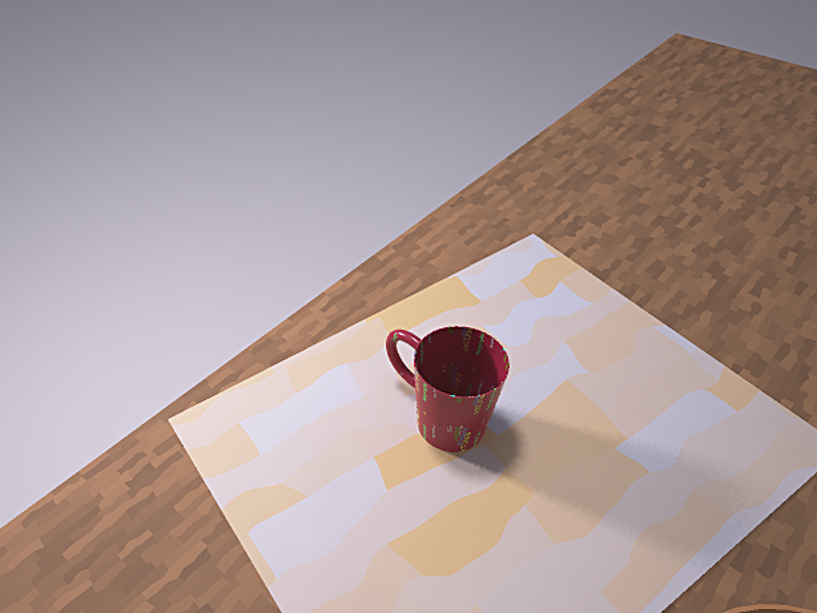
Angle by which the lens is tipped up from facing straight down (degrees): 46
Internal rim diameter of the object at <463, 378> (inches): 3
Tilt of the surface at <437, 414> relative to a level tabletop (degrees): 85
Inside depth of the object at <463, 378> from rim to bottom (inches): 3
